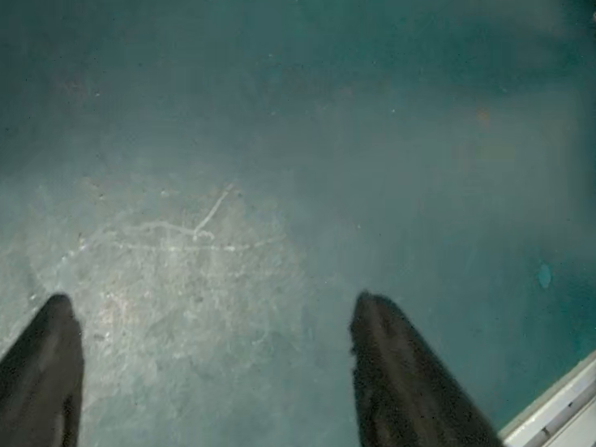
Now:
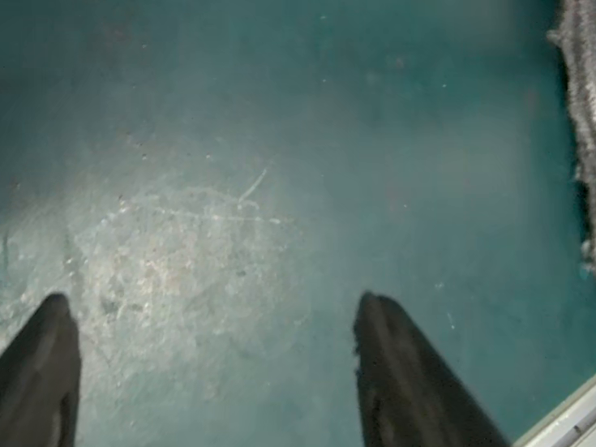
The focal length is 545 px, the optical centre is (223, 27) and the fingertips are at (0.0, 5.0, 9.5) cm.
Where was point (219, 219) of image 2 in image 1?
[175, 250]
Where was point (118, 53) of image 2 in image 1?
[74, 103]
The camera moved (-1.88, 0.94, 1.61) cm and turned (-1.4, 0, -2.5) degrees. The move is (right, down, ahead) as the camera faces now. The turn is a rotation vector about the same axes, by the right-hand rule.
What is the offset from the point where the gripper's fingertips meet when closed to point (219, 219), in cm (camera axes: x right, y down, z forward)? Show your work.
Match in image 1: (175, 250)
Lens distortion: small
With the camera's turn undone = (175, 250) rotated by (1.4, 0, 2.5) degrees = (166, 232)
Parallax in x = 166 - 219 = -53 px
Pixels from centre = 166 - 223 = -57 px
Depth = (focal length × move right - pixels from centre × move ahead) / parallax = (545 × (-1.88) - (-57) × 1.61) / (-53) = (-1024.6 - (-91.77)) / (-53) = -932.83 / (-53) = 17.6 cm
Right of the camera ≈ -0.1 cm
Down from the camera ≈ 5.8 cm
Offset = (right, down, depth) - fingertips = (-0.1, 5.8, 17.6) - (0.0, 5.0, 9.5) = (-0.1, 0.8, 8.1) cm
If I closed now, would that point be between the fingertips? no
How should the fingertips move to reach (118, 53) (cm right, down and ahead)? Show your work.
Match in image 1: (74, 103)
Lens distortion: small
With the camera's turn undone = (74, 103) rotated by (1.4, 0, 2.5) degrees = (72, 83)
Parallax in x = 72 - 118 = -46 px
Pixels from centre = 72 - 223 = -151 px
Depth = (focal length × move right - pixels from centre × move ahead) / parallax = (545 × (-1.88) - (-151) × 1.61) / (-46) = (-1024.6 - (-243.11)) / (-46) = -781.49 / (-46) = 17.0 cm
Right of the camera = (x - centre x) × depth / focal length = (118 - 223) × 17.0 / 545 = -3.3 cm
Down from the camera = (y - centre y) × depth / focal length = (53 - 27) × 17.0 / 545 = 0.8 cm
Offset = (right, down, depth) - fingertips = (-3.3, 0.8, 17.0) - (0.0, 5.0, 9.5) = (-3.3, -4.2, 7.5) cm
If I closed now, would that point be between the fingertips? no
